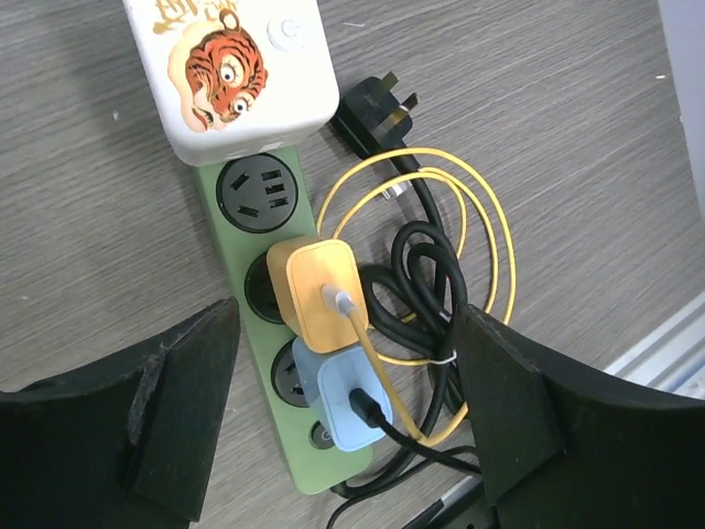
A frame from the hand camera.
point 617,218 camera depth (cm) = 32.2
point 448,73 depth (from camera) (cm) = 25.7
depth of point 416,403 (cm) = 27.3
est. distance point 648,225 to point 617,218 (cm) = 3.6
3D distance between point 448,73 and point 438,472 (cm) = 25.4
